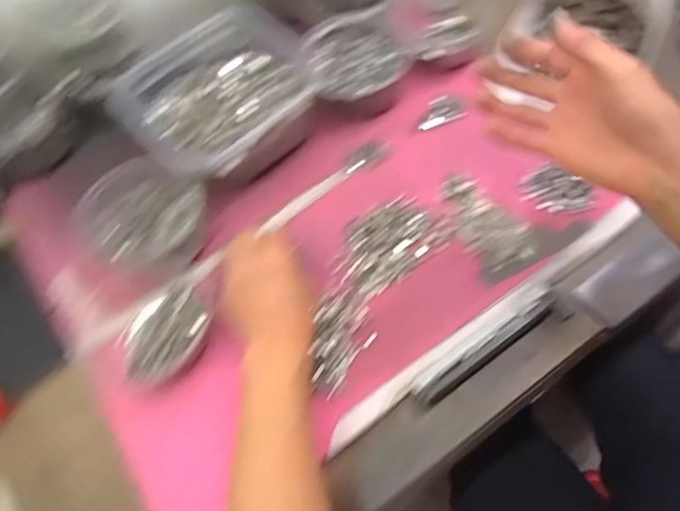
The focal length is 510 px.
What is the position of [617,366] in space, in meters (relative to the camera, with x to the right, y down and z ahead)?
(0.330, 0.132, 0.556)

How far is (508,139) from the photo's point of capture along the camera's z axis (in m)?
0.363

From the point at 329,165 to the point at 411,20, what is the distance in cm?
21.7

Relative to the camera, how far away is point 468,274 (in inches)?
18.98

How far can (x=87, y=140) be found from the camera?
652 mm

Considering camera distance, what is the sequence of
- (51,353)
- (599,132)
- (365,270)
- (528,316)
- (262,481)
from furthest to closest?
(51,353) → (365,270) → (528,316) → (262,481) → (599,132)

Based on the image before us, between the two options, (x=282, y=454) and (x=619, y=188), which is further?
(x=282, y=454)

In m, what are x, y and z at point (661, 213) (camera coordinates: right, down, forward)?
(0.213, -0.029, 0.310)

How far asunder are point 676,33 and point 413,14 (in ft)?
1.025

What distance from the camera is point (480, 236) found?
0.489 m

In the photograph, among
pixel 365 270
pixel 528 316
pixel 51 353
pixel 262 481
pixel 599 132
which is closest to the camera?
pixel 599 132

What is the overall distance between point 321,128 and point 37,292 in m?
0.328

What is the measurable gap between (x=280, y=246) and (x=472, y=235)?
18.2cm

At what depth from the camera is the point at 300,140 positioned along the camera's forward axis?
0.603 metres

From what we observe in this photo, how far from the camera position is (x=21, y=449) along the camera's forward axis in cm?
50.8

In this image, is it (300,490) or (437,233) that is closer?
(300,490)

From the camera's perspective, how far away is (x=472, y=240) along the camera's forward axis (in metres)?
0.490

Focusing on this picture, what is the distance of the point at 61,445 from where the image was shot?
0.508m

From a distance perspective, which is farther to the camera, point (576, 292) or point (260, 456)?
point (576, 292)

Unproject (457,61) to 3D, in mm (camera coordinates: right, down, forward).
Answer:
(139, -223, 589)

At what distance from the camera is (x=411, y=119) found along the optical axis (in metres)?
0.573

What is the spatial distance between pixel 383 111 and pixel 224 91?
0.558 feet

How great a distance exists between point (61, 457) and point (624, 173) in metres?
0.521
